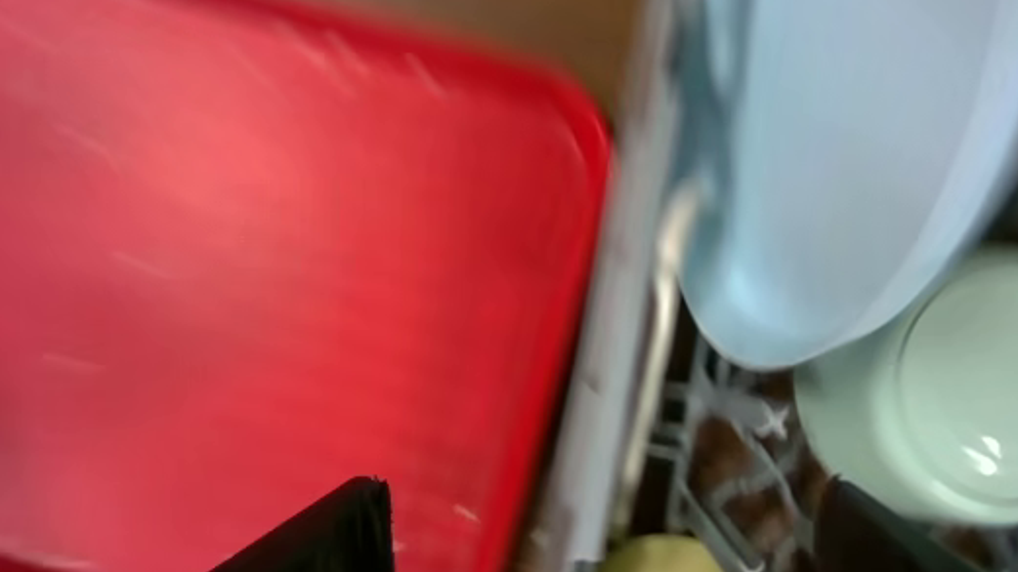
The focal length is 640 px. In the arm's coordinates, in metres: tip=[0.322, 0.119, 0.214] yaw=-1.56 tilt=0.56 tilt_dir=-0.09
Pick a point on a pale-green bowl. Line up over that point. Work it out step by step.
Pale-green bowl: at (987, 387)
Spot straight below the gripper: (574, 405)
Gap right in the picture ~ 0.150 m
Gap up in the picture ~ 0.012 m
Picture right, in the arm's axes = (cos(yaw), sin(yaw)) = (cos(-1.56), sin(-1.56)) = (0.011, -1.000)
Picture up, in the arm's axes = (-sin(yaw), cos(yaw)) = (1.000, 0.011)
Move = gap right * picture right + gap up * picture up = 0.150 * (0.011, -1.000) + 0.012 * (1.000, 0.011) = (0.014, -0.150) m
New position = tip + move = (0.322, 0.119) + (0.014, -0.150) = (0.336, -0.031) m
Distance to move = sqrt(0.014**2 + (-0.150)**2) = 0.151 m
Lined up to begin with (within 0.02 m)? 0.151 >= 0.02, so no
